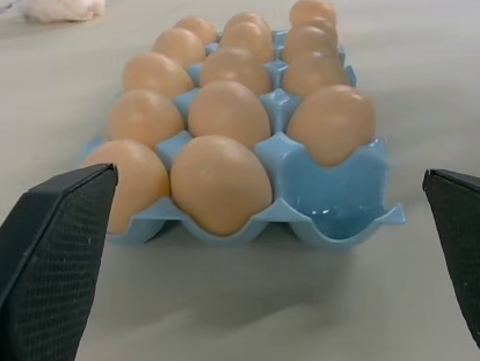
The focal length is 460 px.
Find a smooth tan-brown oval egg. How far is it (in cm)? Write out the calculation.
Pixel: (222, 186)
Edges: (183, 147), (250, 215)
Apparent size = √((250 - 183)² + (215 - 147)²) = 95 px
Actual size ≈ 3.3 cm
Depth = focal length · actual size / apparent size = 460 · 3.3 / 95 = 16.0 cm
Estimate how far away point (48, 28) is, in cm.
46.9
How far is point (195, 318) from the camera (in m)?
0.15
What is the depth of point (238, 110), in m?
0.18
